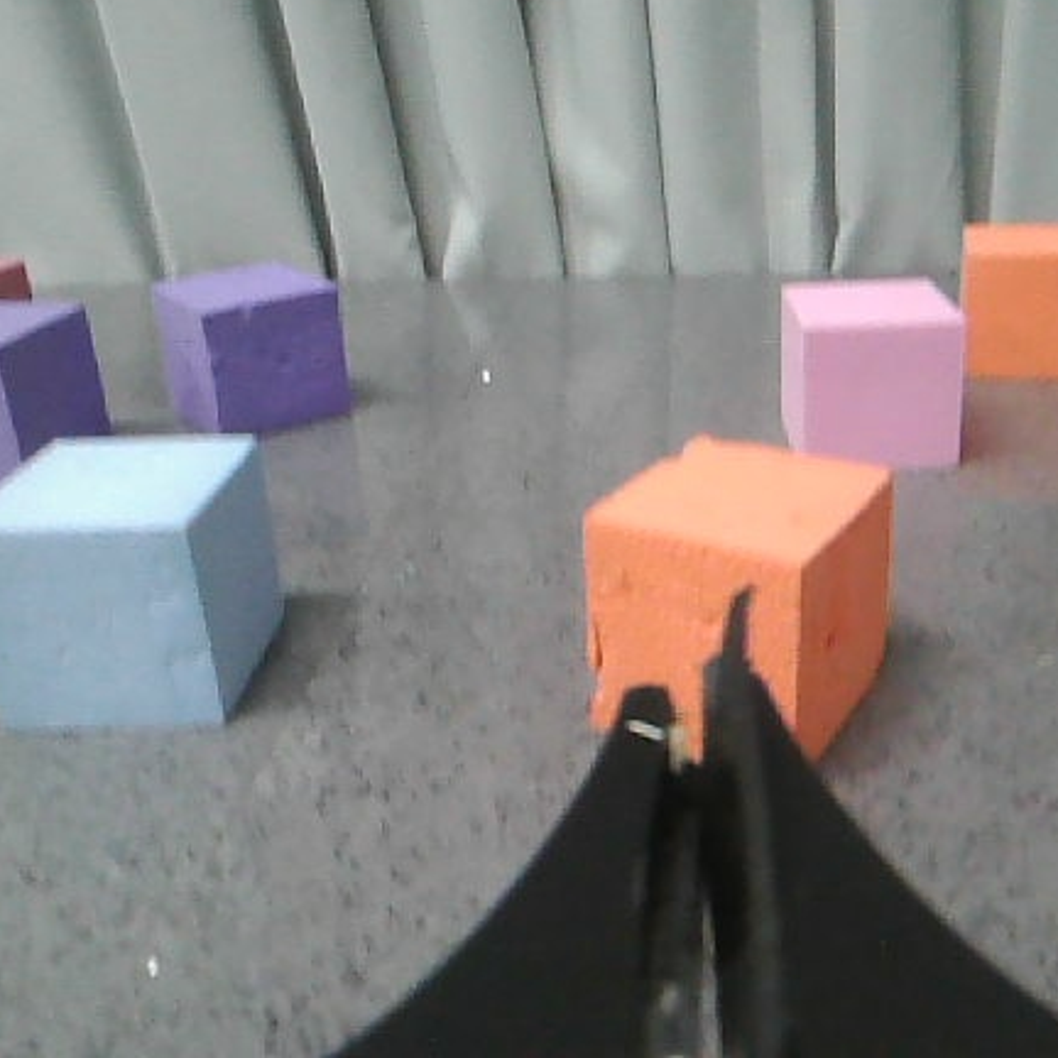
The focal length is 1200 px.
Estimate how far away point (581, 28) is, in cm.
73.0
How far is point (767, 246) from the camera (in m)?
0.787
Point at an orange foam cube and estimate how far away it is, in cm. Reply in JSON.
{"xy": [728, 517], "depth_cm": 29.5}
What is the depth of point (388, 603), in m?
0.387
